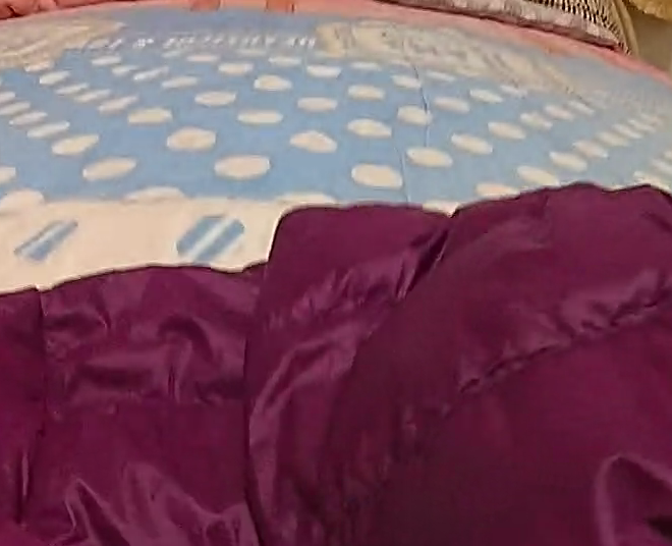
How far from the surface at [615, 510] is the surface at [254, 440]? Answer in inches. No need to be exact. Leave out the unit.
3
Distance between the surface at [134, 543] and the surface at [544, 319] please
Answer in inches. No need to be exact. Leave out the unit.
4
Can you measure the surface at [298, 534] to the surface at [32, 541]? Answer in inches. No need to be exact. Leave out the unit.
2
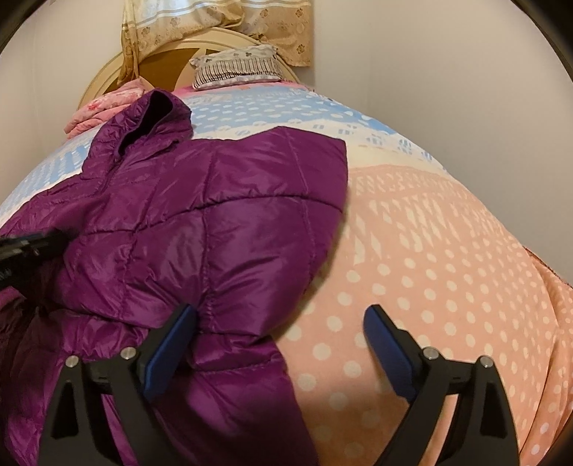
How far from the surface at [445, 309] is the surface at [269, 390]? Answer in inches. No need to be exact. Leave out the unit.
5
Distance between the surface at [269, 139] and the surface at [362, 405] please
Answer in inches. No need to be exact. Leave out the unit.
7
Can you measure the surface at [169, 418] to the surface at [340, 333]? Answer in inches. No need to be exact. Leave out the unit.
4
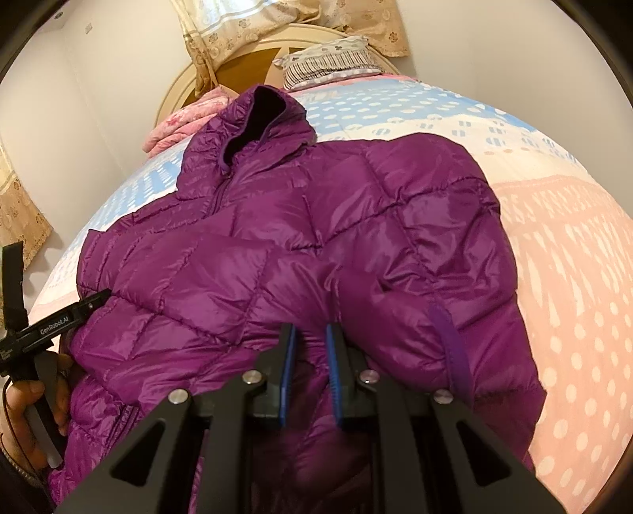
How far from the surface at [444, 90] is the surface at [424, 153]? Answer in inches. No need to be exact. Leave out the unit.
27
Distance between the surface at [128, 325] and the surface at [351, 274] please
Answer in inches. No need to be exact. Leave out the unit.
6
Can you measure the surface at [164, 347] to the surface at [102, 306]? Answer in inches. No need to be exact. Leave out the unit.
4
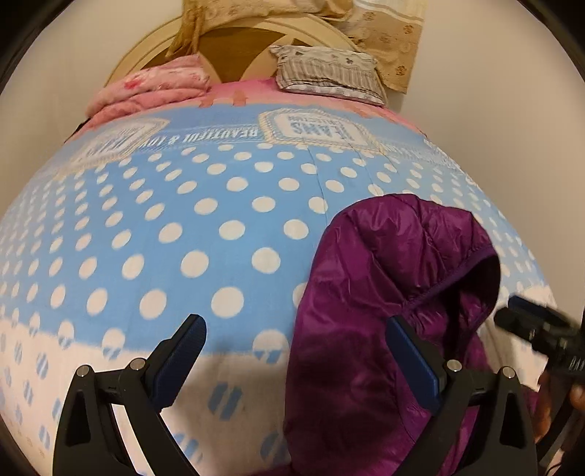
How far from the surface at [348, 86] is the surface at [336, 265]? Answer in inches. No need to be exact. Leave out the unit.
45
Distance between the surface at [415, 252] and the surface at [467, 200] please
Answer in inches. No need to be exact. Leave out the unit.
17
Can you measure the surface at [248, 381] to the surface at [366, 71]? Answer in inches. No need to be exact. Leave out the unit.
55
